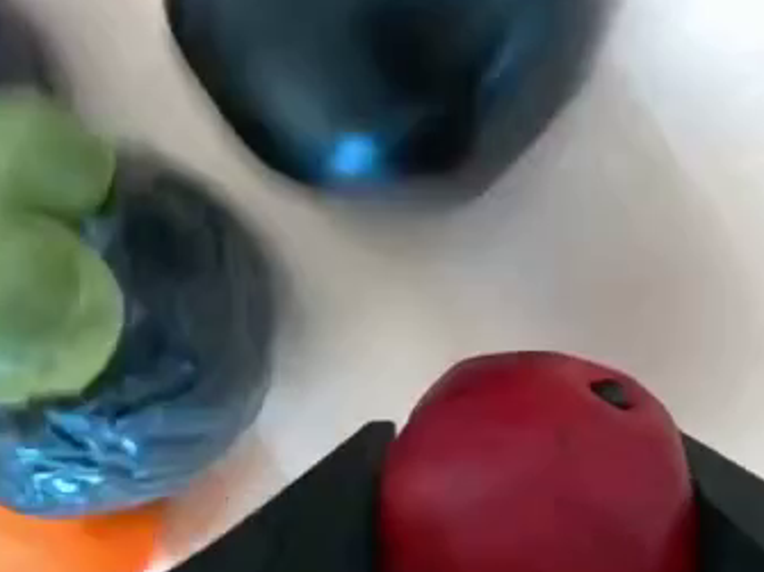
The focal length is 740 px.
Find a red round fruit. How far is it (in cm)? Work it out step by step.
Position in the image: (539, 518)
Endpoints: (382, 542), (696, 542)
Apparent span = 696 - 382 = 314 px
Physical span ~ 3.4 cm
Depth = focal length * physical span / apparent span = 740 * 3.4 / 314 = 8.0 cm
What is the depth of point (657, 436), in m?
0.083
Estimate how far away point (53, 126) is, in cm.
10.0
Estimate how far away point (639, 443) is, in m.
0.081
